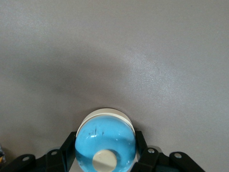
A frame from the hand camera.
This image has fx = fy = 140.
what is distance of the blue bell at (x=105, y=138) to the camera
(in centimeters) 11.8 cm
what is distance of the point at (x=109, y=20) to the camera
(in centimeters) 14.3 cm
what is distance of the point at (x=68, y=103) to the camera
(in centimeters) 15.0 cm
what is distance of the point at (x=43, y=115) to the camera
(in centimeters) 15.1 cm
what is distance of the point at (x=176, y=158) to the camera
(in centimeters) 10.0 cm
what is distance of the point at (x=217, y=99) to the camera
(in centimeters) 15.5 cm
